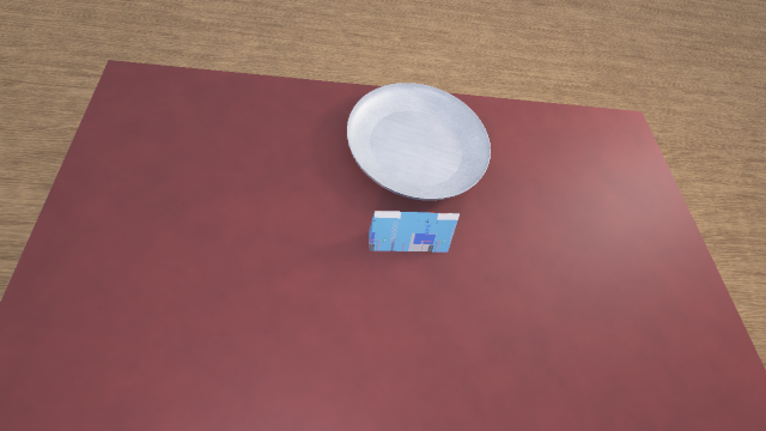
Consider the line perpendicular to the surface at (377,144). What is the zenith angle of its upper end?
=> roughly 0 degrees
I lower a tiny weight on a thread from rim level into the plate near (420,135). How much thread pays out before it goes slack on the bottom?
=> roughly 30 millimeters
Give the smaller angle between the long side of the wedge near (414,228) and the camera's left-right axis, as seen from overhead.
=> roughly 3 degrees
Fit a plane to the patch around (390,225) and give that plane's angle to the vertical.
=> roughly 23 degrees
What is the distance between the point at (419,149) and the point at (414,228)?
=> roughly 195 millimeters
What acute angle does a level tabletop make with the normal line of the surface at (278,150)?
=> roughly 90 degrees
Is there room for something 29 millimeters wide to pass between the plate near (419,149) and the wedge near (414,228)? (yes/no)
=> yes
